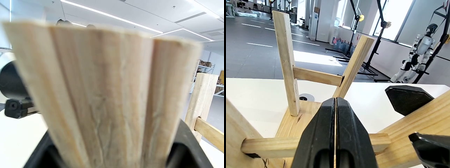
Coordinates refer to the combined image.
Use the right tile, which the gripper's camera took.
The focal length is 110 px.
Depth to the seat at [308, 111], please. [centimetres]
31.4
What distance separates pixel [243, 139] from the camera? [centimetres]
9.1
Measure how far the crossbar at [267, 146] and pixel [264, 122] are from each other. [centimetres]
21.0
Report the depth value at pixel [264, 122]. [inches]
10.4
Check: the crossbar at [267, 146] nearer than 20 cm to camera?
Yes
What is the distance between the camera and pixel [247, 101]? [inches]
11.9
